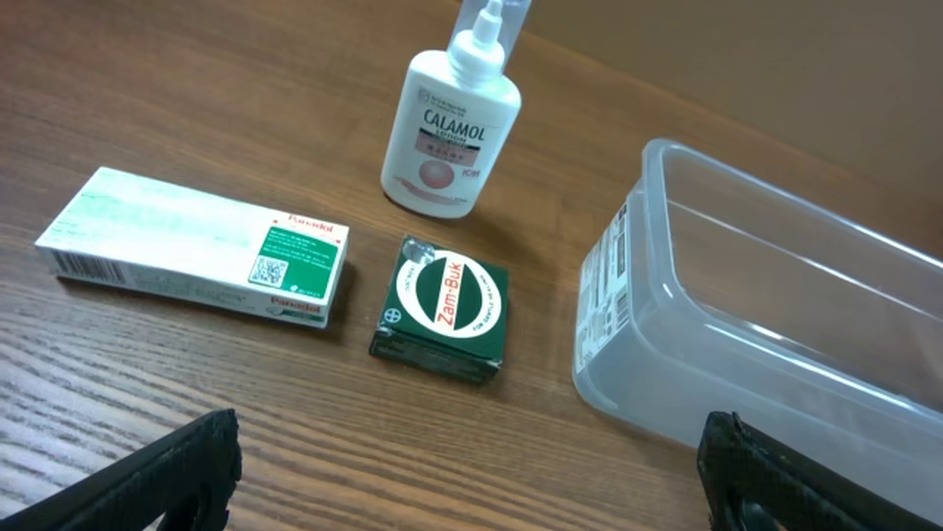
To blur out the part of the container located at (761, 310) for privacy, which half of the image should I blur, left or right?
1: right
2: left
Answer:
1
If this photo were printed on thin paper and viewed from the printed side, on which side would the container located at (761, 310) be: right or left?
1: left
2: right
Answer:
2
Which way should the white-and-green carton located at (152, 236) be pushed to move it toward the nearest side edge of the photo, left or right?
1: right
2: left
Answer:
2
